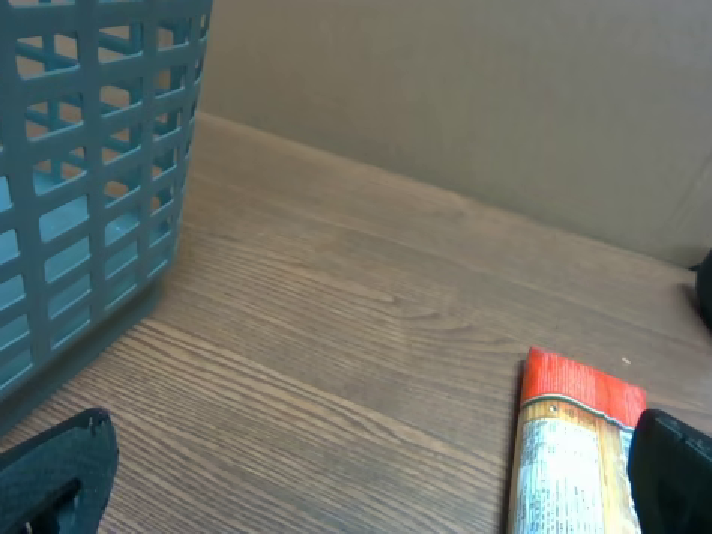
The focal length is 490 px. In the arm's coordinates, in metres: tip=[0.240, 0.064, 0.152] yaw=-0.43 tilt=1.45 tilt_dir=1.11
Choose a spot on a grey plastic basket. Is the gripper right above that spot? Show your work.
Grey plastic basket: pixel (41, 81)
Spot straight below the gripper: below the picture
Gap right in the picture ~ -0.120 m
Gap up in the picture ~ 0.115 m
Picture right, in the arm's axes = (cos(yaw), sin(yaw)) = (cos(-0.43), sin(-0.43)) = (0.909, -0.417)
Picture up, in the arm's axes = (-sin(yaw), cos(yaw)) = (0.417, 0.909)
Move = gap right * picture right + gap up * picture up = -0.120 * (0.909, -0.417) + 0.115 * (0.417, 0.909) = (-0.061, 0.155) m
New position = tip + move = (0.240, 0.064) + (-0.061, 0.155) = (0.179, 0.219) m
Length of the move = sqrt((-0.061)**2 + 0.155**2) = 0.167 m
Lined up (within 0.02 m)? 0.167 >= 0.02, so no
